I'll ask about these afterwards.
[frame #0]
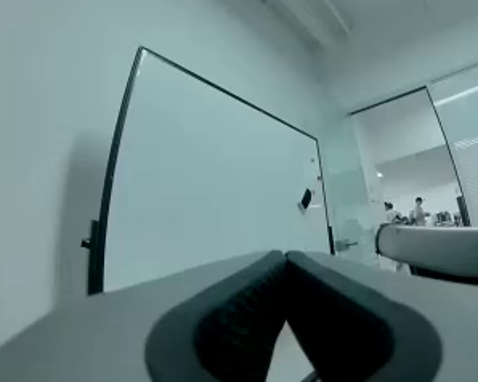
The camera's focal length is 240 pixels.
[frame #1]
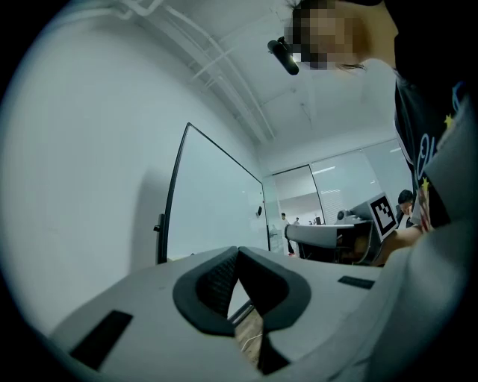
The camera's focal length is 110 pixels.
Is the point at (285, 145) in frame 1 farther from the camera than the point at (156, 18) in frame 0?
Yes.
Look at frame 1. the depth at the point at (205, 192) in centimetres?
Approx. 57.7 cm.
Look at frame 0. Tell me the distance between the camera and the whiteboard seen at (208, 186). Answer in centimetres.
Approx. 79.5 cm.
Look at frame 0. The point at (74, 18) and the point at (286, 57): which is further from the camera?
The point at (286, 57).
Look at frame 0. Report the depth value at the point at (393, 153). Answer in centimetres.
Approx. 214.0 cm.
